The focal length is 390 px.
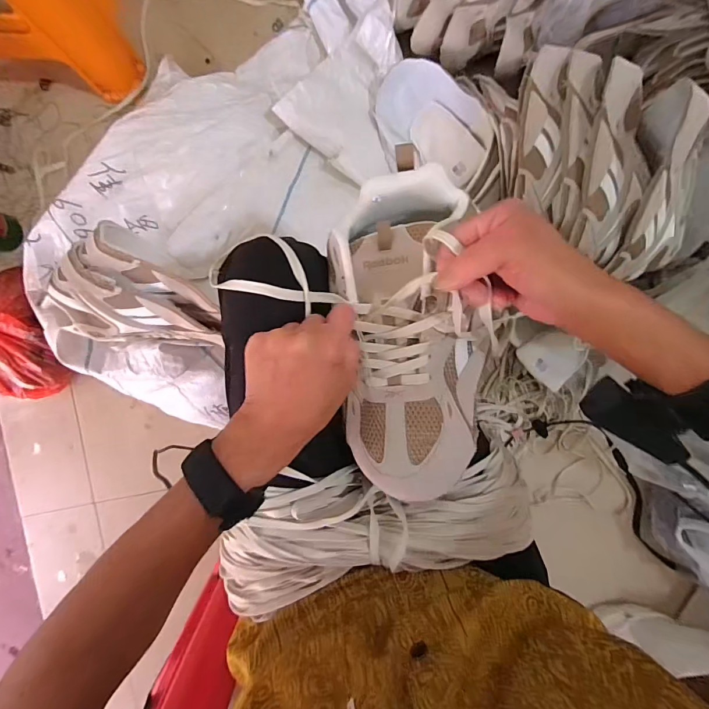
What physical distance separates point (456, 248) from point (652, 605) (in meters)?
0.843

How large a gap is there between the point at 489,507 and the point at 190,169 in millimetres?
656

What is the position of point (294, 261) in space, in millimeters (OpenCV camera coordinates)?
(-48, -75, 312)

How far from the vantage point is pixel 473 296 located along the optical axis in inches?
10.25

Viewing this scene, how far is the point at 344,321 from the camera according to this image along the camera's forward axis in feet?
0.920

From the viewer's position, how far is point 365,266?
1.054 ft

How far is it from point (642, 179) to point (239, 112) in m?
0.606

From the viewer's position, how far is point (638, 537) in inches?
28.23

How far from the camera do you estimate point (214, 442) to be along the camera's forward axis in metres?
0.266

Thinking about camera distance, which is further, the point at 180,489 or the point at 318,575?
the point at 318,575

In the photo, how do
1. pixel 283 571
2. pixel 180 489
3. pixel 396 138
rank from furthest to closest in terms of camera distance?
pixel 396 138, pixel 283 571, pixel 180 489

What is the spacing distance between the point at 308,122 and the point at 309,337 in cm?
53.9

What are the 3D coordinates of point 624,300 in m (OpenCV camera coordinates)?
(0.154, -0.031, 0.221)

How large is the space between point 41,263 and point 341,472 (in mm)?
593

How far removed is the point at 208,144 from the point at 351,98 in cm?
25.4

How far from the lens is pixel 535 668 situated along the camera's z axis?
256mm

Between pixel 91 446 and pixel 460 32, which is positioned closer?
pixel 460 32

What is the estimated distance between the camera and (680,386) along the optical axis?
0.232m

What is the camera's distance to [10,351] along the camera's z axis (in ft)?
2.076

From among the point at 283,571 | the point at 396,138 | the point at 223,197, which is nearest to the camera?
the point at 283,571

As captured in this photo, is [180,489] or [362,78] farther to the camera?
[362,78]

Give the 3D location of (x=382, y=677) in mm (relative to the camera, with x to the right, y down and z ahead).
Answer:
(17, 197, 237)

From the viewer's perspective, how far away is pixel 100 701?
218mm
